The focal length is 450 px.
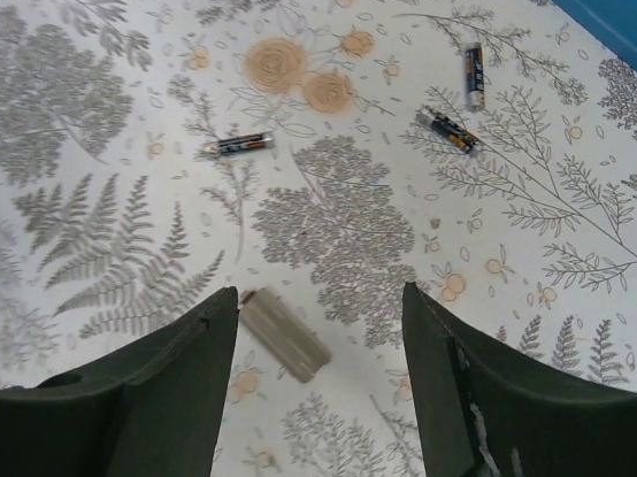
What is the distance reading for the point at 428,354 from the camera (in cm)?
11.2

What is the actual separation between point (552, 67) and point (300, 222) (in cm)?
18.3

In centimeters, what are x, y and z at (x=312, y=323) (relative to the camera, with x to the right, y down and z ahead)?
(-0.4, 4.9, 26.0)

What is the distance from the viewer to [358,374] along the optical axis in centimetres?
25.3

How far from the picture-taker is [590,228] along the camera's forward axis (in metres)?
0.256

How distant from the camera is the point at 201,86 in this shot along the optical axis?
0.295 metres

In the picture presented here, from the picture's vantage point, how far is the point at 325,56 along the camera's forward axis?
0.954 ft

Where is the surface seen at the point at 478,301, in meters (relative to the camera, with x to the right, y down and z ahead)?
(0.091, 0.036, 0.254)

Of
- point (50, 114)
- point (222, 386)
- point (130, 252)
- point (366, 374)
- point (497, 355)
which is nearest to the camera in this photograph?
point (497, 355)

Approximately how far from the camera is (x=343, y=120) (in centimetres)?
28.2

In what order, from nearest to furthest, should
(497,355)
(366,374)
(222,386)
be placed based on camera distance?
(497,355), (222,386), (366,374)

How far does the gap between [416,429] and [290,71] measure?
0.228m

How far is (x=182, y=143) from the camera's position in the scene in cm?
28.8

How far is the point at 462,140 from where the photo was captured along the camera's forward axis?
0.264 meters

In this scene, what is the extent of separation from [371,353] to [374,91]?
6.30 inches

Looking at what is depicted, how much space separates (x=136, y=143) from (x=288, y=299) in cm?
14.2

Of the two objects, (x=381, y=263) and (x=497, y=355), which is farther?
(x=381, y=263)

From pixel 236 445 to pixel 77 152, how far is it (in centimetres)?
20.9

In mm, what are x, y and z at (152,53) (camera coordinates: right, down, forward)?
(-111, -124, 303)

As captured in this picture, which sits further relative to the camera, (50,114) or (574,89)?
(50,114)

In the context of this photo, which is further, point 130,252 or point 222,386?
point 130,252

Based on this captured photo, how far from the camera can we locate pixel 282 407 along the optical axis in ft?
0.831

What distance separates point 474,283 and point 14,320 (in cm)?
27.8
